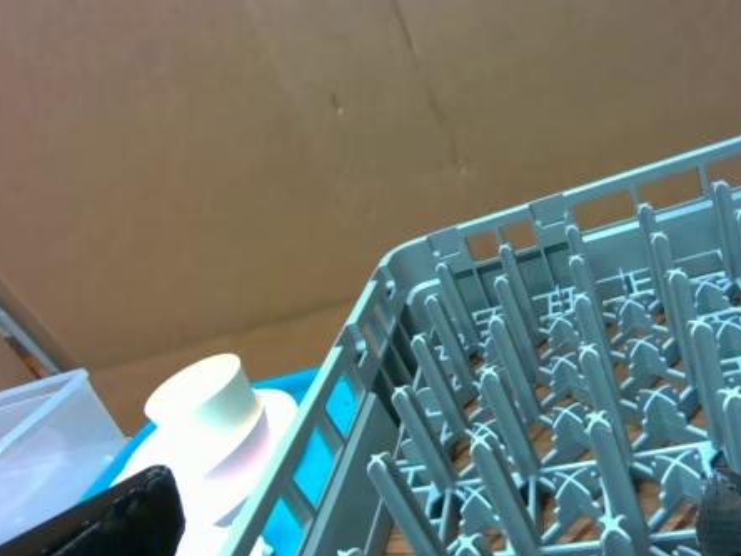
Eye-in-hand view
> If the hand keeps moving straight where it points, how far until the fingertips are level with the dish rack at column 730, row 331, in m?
0.223 m
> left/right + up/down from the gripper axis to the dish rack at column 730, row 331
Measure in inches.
right 7.0 in, down 3.3 in
